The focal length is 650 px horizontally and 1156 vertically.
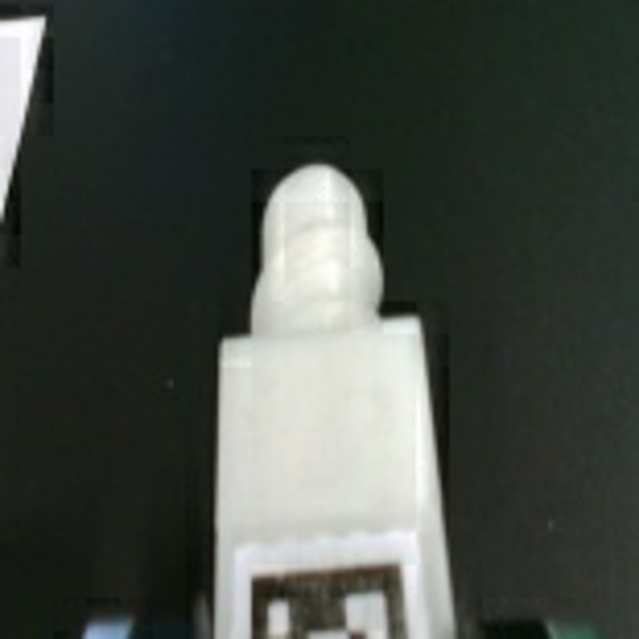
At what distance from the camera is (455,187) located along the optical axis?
0.504ft

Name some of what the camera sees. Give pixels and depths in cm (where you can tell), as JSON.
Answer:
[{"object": "leg", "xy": [327, 451]}, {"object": "black table", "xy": [566, 204], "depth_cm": 15.0}]

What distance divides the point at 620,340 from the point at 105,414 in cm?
10.6

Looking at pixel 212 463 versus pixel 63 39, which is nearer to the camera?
pixel 212 463

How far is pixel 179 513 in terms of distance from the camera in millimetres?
125

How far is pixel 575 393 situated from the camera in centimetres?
13.2

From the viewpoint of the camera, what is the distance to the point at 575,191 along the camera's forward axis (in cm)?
15.2

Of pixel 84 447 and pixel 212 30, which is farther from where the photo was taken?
pixel 212 30

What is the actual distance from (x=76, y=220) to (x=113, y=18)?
0.04m

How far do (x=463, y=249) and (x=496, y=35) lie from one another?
0.143 feet

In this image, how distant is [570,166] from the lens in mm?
154

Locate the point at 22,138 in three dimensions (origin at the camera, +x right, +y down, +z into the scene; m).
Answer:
(-0.076, -0.026, 0.164)

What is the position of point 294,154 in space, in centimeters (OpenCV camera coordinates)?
(-0.6, -2.3, 15.9)

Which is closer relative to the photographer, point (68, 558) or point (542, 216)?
point (68, 558)

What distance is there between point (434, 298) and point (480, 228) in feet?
0.05

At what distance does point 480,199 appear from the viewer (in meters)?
0.15

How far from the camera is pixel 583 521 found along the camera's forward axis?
122mm

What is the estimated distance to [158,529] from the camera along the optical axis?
12.4 centimetres
